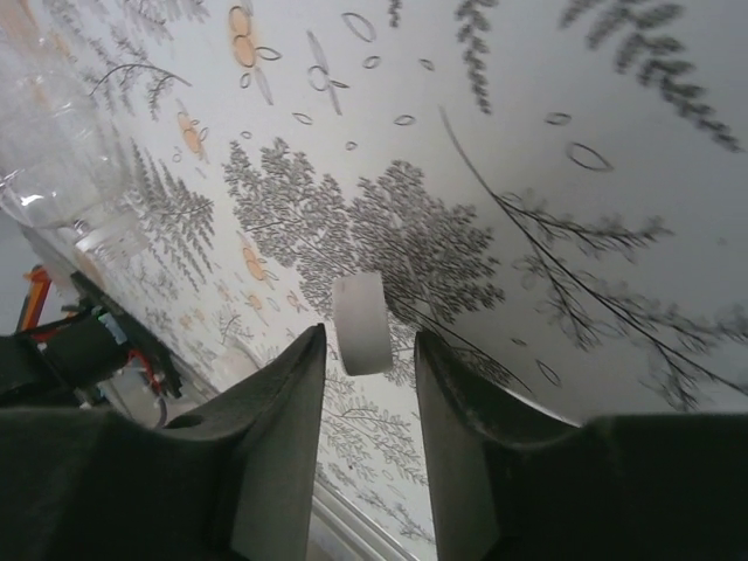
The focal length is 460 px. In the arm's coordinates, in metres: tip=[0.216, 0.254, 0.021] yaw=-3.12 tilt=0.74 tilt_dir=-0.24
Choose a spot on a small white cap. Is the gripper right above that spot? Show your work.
Small white cap: pixel (364, 321)
Going straight down, the gripper lands at: (393, 319)
Offset right in the image ≈ 0.003 m
Offset up in the image ≈ 0.015 m
Image right, in the arm's axes = (cos(yaw), sin(yaw)) = (cos(-3.12), sin(-3.12)) = (-1.000, -0.022)
Image up, in the arm's axes = (-sin(yaw), cos(yaw)) = (0.022, -1.000)
Move = offset right · image right + offset up · image up = 0.003 · (-1.000, -0.022) + 0.015 · (0.022, -1.000) = (-0.003, -0.015) m
Goal = tip + move = (0.216, 0.254) + (-0.003, -0.015) = (0.213, 0.239) m
Length of the move = √((-0.003)² + (-0.015)²) = 0.015 m
Lined up (within 0.02 m)? 0.015 < 0.02, so yes
